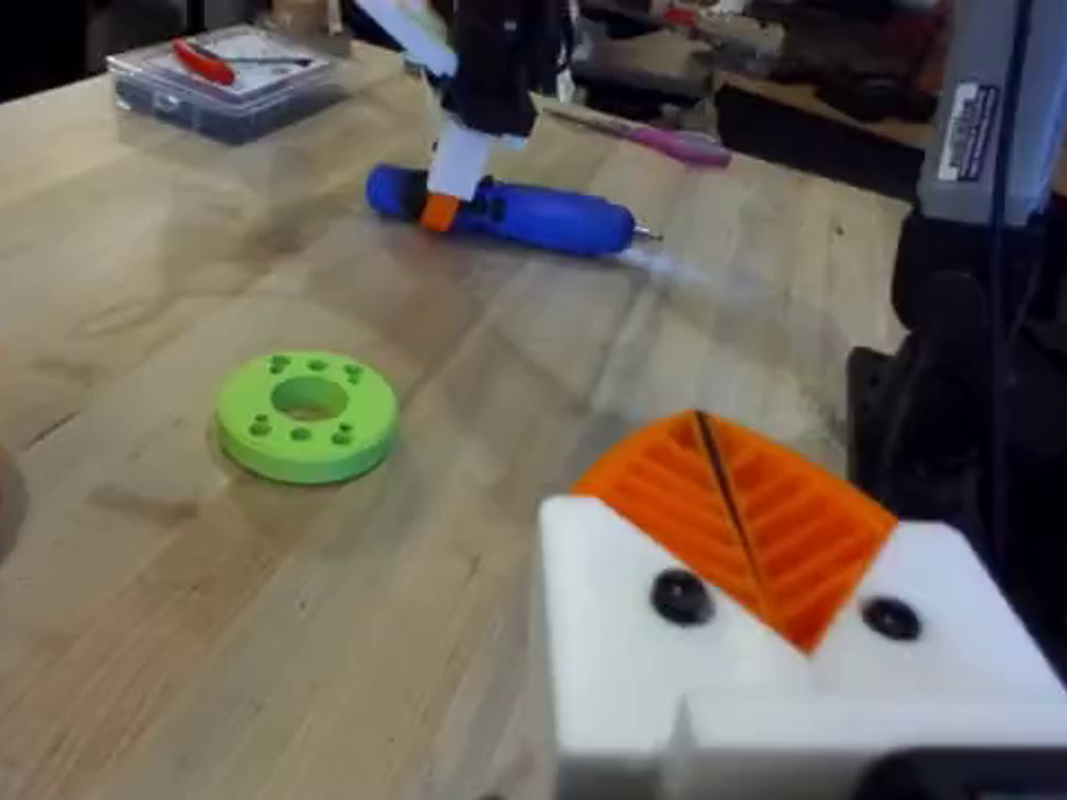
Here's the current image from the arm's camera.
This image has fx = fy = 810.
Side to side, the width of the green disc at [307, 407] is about 8.5cm.
